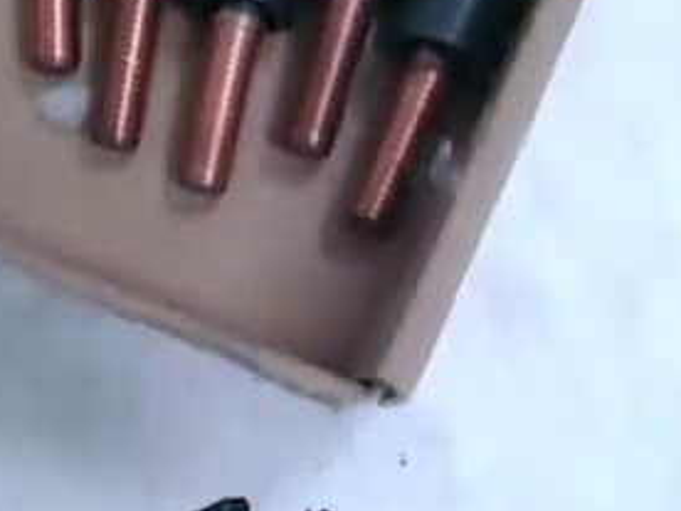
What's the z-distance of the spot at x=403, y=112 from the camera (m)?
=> 0.204
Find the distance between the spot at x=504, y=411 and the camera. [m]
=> 0.199
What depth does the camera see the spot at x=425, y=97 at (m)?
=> 0.204
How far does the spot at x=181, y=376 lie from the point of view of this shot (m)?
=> 0.203
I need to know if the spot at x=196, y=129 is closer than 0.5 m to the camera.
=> yes
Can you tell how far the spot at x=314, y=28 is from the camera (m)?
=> 0.217
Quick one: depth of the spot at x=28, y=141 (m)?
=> 0.214
